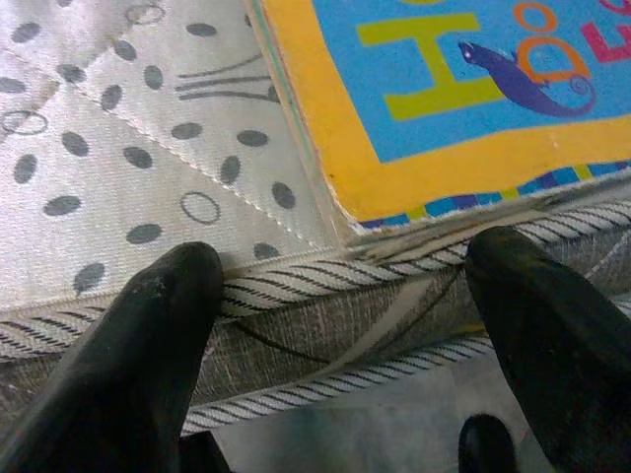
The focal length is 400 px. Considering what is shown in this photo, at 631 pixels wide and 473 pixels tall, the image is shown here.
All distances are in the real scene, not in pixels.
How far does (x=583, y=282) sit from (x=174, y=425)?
75 mm

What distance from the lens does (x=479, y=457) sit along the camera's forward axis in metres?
0.554

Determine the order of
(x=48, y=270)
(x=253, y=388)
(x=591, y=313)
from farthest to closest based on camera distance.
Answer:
(x=253, y=388), (x=48, y=270), (x=591, y=313)

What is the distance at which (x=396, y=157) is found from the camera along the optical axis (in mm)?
102

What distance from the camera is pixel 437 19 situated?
11.9cm

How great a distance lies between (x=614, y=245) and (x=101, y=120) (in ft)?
0.485

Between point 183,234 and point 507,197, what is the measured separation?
8.3cm

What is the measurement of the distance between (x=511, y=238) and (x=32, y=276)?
11.0 centimetres

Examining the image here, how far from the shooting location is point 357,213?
0.098m

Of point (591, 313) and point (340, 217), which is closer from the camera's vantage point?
point (591, 313)

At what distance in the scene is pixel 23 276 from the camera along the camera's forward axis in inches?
3.74

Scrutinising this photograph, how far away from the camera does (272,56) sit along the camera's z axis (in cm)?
11.4

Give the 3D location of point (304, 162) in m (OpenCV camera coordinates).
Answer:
(-0.003, -0.019, 0.106)

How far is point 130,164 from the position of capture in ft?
0.356

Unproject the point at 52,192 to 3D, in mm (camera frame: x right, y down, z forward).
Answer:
(-69, -11, 104)

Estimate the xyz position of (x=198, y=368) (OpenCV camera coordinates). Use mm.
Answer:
(-24, 27, 82)

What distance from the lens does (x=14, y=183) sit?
0.104 m

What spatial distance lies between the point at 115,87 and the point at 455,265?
107 millimetres

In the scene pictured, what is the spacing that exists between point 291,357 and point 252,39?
92 mm

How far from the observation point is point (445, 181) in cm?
10.1

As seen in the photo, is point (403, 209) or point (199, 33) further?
point (199, 33)

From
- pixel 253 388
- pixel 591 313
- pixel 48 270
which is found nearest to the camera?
pixel 591 313

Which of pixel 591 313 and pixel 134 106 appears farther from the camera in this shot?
pixel 134 106
